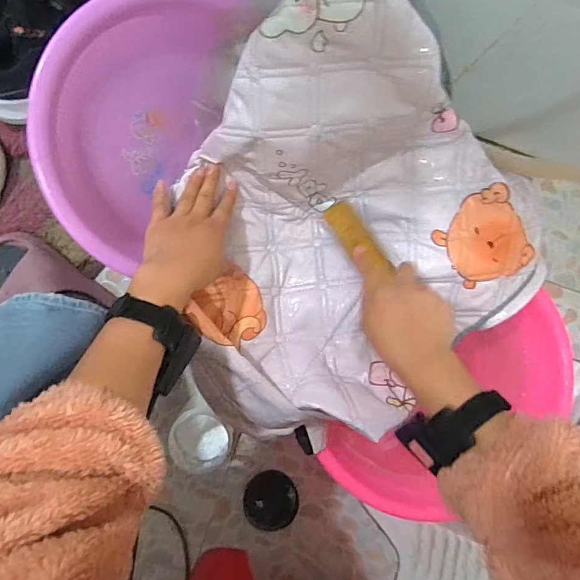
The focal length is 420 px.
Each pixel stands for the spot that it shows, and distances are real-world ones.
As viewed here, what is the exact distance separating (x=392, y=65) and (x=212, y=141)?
0.670 ft

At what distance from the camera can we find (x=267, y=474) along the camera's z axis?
675 mm

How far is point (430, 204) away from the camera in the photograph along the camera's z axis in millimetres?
500

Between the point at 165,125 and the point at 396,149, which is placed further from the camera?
the point at 165,125

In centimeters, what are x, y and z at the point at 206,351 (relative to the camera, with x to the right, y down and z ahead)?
(-9.0, 6.4, 46.1)

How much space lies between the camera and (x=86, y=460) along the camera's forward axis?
0.27 metres

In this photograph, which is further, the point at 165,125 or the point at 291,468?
the point at 291,468

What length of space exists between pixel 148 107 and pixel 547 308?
59.8 centimetres

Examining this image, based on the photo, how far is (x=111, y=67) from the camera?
1.641ft

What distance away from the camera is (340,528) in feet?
2.26

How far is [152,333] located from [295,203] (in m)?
0.26

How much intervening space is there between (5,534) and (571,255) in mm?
790

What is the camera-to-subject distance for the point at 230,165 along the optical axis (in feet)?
1.59

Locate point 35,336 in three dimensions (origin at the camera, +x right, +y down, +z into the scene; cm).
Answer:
(-25.6, 4.6, 42.6)

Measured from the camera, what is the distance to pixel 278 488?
2.207 ft

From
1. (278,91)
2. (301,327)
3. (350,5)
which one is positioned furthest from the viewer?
(301,327)

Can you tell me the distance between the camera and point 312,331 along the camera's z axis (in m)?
0.52

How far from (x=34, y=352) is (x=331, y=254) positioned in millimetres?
342

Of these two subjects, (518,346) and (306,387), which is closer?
(306,387)

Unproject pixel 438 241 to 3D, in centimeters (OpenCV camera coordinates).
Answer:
(17.5, -5.9, 50.1)

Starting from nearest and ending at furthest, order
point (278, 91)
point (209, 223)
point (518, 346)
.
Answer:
point (278, 91) < point (209, 223) < point (518, 346)

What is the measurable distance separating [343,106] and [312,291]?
218mm

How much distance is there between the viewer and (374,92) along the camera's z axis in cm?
40.9
